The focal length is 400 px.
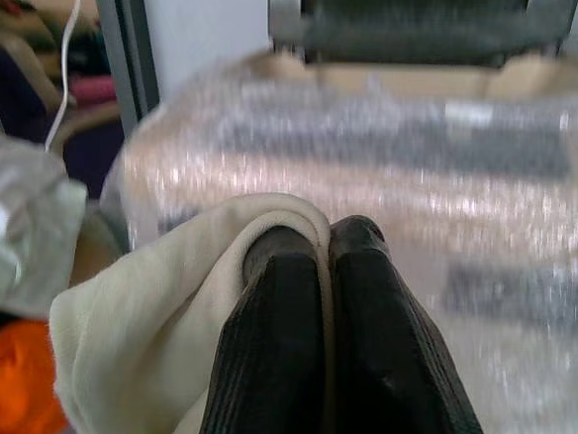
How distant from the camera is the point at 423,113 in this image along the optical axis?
0.34 metres

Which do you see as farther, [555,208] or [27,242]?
[27,242]

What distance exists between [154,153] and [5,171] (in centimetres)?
17.4

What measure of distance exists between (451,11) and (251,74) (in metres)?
0.35

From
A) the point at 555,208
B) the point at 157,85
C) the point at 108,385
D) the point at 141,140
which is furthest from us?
the point at 157,85

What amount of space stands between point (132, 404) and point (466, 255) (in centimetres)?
26.4

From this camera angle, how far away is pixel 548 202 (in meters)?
0.28

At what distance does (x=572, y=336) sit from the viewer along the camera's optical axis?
11.45 inches

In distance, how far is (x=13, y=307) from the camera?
392mm

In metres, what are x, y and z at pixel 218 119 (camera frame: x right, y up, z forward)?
(-0.069, 0.095, 0.387)

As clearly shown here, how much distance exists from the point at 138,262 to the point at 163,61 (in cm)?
90.0

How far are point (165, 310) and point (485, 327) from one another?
27.7 centimetres

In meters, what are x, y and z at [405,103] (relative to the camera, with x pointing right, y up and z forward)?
(0.100, 0.098, 0.345)

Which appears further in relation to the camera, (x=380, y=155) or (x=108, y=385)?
(x=380, y=155)

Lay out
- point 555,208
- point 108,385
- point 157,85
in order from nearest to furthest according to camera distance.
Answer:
point 108,385
point 555,208
point 157,85

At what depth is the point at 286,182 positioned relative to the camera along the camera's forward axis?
0.34 meters

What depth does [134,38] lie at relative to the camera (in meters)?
0.83

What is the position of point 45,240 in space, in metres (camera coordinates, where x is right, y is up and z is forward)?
(-0.260, -0.025, 0.420)

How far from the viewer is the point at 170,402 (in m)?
0.10

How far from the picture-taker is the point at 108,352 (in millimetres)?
89

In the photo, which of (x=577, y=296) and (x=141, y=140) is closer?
(x=577, y=296)

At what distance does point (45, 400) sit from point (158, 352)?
0.42 m

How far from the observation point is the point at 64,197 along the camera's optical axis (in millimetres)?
468
